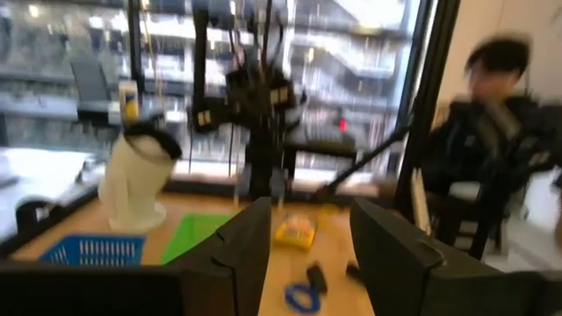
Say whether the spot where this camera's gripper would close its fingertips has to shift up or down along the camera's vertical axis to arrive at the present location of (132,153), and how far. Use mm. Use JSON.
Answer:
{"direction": "up", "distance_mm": 31}

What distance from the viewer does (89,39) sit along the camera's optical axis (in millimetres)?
2913

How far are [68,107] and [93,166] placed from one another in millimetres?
1064

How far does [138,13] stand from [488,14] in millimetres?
3108

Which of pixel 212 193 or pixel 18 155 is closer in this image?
pixel 212 193

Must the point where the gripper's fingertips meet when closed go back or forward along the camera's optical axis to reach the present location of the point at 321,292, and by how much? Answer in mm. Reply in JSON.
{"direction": "forward", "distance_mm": 305}

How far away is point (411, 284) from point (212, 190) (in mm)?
682

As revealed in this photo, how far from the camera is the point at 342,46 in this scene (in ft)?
10.314

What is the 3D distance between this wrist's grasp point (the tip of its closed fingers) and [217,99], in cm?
38.8

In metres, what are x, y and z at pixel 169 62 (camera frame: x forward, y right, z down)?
(3.064, -1.230, -1.061)

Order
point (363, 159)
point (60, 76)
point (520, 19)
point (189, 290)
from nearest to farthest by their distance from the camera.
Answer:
point (189, 290), point (363, 159), point (520, 19), point (60, 76)

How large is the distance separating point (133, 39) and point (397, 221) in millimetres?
3537

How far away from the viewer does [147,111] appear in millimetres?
2050

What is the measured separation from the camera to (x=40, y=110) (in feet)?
6.395

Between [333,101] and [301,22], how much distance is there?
3.034 feet

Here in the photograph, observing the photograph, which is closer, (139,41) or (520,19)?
(520,19)

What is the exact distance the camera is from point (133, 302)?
3.6 centimetres

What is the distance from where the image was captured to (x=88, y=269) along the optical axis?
35 mm

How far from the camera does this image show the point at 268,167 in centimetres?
67.5

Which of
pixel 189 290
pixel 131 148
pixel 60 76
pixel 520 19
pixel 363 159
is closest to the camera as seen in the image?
pixel 189 290

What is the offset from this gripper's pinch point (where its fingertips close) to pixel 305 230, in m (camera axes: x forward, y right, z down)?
(0.459, 0.033, 0.120)

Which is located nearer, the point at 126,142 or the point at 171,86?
the point at 126,142

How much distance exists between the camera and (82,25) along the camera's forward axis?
2879mm

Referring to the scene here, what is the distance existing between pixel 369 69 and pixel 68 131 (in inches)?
130.47

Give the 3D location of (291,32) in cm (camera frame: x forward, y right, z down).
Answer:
(310.3, 9.3, -140.9)

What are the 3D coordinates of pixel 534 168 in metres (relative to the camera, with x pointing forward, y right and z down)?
(0.679, 0.605, 0.018)

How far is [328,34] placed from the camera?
10.188ft
